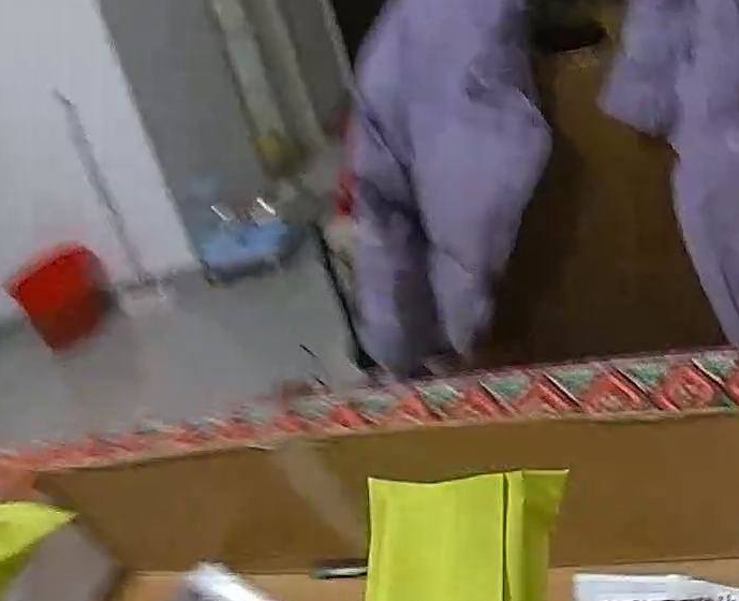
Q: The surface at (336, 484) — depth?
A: The surface at (336, 484) sits about 0.31 m away.
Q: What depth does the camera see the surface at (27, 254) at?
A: Looks like 2.91 m.
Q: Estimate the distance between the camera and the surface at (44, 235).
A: Close to 2.86 m.
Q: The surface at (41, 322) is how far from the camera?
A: Close to 2.69 m.
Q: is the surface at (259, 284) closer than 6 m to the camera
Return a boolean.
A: True
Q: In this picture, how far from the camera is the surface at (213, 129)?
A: 3.07 m or so.
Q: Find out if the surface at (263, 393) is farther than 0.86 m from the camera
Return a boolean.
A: True
